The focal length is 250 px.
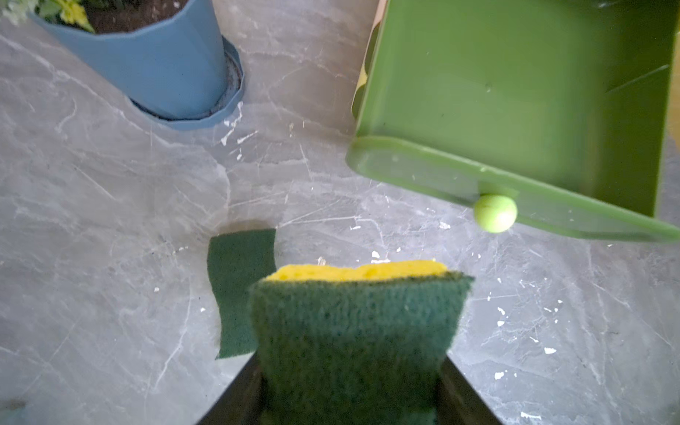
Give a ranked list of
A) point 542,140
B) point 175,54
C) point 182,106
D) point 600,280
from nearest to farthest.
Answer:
point 542,140 → point 175,54 → point 182,106 → point 600,280

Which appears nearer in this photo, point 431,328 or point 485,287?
point 431,328

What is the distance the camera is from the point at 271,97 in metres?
0.33

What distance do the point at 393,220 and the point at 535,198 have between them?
186 millimetres

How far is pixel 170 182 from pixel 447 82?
0.982 feet

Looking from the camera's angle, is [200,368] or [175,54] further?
[200,368]

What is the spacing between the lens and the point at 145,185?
0.28 m

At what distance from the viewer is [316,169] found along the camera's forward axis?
315 millimetres

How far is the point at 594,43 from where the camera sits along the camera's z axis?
0.641ft

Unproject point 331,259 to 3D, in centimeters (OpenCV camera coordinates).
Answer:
(-0.9, 5.2, 29.0)

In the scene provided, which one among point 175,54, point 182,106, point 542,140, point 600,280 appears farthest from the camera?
point 600,280

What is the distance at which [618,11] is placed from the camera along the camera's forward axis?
19.3 centimetres

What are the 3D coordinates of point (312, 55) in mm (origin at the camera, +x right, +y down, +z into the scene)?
(-40, -213, 357)

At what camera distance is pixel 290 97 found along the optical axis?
1.099 ft

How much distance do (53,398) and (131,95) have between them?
0.886ft

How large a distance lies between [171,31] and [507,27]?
0.883ft

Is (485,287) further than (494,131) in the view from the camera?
Yes

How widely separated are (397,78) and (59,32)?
0.24m

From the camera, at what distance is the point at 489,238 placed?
0.33 metres

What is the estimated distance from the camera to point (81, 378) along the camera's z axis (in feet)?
0.77

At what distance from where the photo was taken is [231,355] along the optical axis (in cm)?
23.6

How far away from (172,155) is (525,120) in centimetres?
35.7

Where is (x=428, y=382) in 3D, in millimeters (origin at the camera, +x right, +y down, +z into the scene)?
(26, 48, 74)
